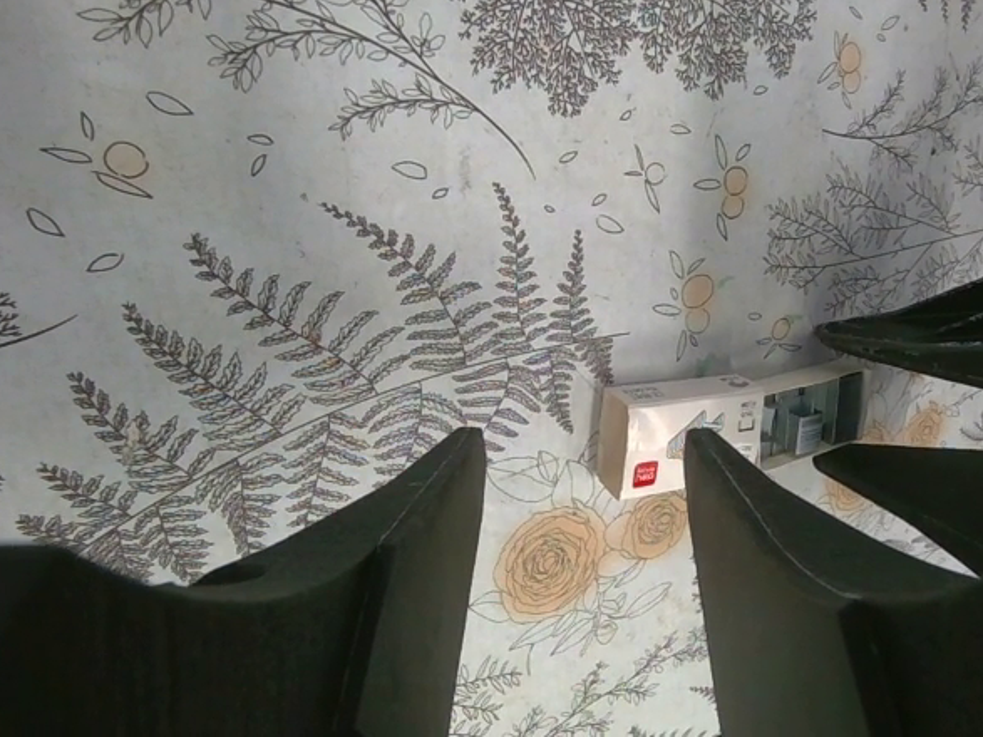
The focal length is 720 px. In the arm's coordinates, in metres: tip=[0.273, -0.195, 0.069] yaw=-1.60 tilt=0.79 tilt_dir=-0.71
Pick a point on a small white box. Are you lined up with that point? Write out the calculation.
Small white box: at (650, 411)
Going straight down, the gripper lands at: (474, 358)
Error right in the image ≈ 0.048 m
Error up in the image ≈ -0.020 m
Image right, in the arm's axes = (cos(yaw), sin(yaw)) = (cos(-1.60), sin(-1.60)) = (-0.029, -1.000)
Image up, in the arm's axes = (-sin(yaw), cos(yaw)) = (1.000, -0.029)
Move = error right × image right + error up × image up = 0.048 × (-0.029, -1.000) + (-0.020) × (1.000, -0.029) = (-0.021, -0.047) m
Target = tip + move = (0.273, -0.195) + (-0.021, -0.047) = (0.252, -0.242) m
Distance to move = √((-0.021)² + (-0.047)²) = 0.051 m
Lined up (within 0.02 m)? 0.051 ≥ 0.02, so no
